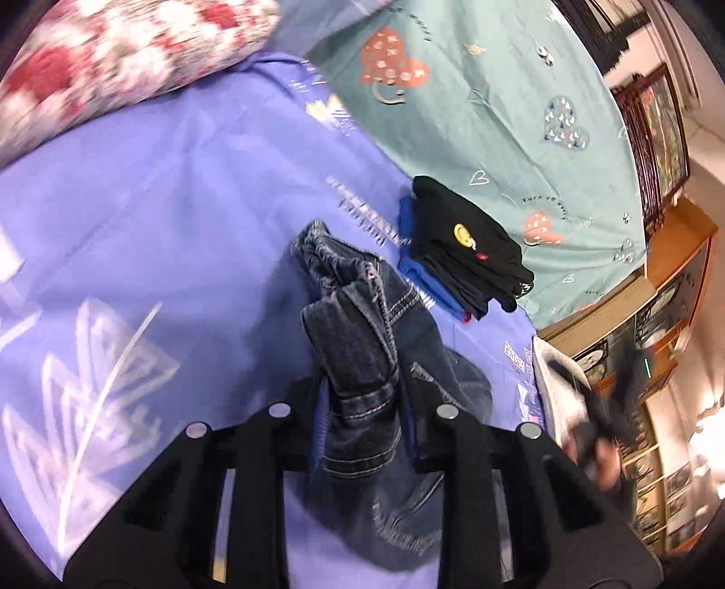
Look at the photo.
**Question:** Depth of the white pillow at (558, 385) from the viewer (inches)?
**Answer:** It's 28.1 in away.

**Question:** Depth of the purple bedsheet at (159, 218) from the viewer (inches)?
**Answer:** It's 7.8 in away.

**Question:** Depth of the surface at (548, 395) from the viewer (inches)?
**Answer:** It's 27.8 in away.

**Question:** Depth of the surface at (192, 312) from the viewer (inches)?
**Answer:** It's 7.5 in away.

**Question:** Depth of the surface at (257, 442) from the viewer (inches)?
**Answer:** It's 2.5 in away.

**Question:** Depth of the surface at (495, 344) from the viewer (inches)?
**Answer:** It's 25.0 in away.

